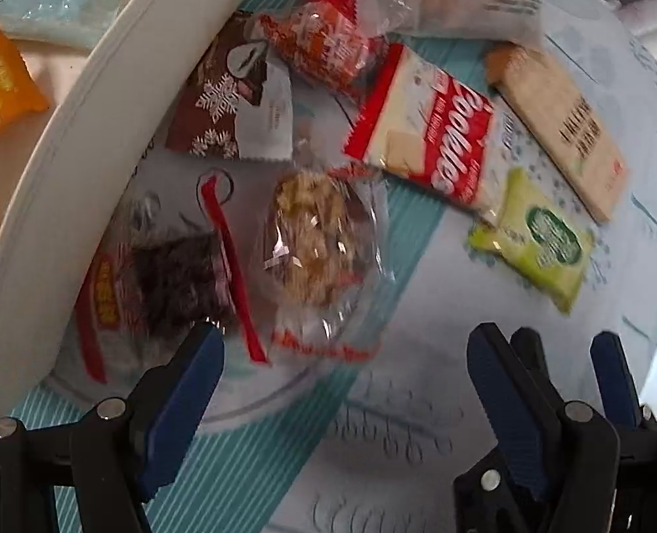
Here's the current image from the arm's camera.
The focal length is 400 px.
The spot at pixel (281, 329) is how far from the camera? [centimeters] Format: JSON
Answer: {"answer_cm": 15.1}
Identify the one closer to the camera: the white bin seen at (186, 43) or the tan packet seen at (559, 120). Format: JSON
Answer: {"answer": "white bin"}
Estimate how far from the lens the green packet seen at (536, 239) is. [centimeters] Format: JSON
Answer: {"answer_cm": 18.6}
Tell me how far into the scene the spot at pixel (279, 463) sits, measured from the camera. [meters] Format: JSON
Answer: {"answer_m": 0.178}
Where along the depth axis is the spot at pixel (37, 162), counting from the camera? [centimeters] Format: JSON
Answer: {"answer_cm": 7.6}
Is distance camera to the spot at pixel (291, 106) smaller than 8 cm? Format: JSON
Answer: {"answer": false}
